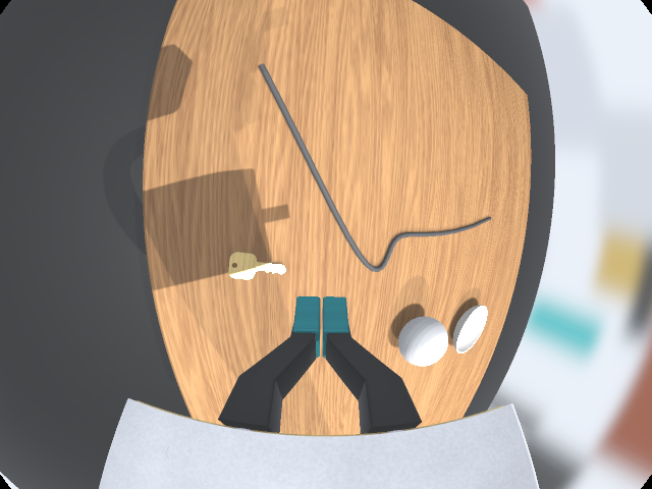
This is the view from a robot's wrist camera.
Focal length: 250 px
Query: The bowl located at [470, 328] or the ball located at [423, 341]: which one is nearer the camera?
Result: The nearer one is the ball.
Query: Report the depth value at the key located at [251, 266].
Result: That's 176 millimeters.
Query: If you stretched a string from the point at [278, 6] straight to the ball located at [423, 341], how long would it be?
Result: Roughly 336 millimeters.
Query: What depth would a depth sensor at the camera report for the point at [290, 17]?
Result: Around 143 millimeters.
